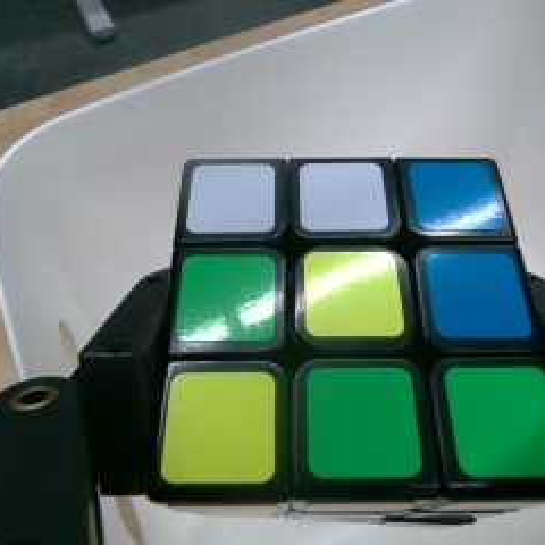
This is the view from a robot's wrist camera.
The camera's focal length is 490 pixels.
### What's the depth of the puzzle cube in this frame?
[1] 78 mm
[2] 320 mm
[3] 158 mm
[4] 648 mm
1

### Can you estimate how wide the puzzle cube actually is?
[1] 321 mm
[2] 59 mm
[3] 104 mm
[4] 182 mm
2

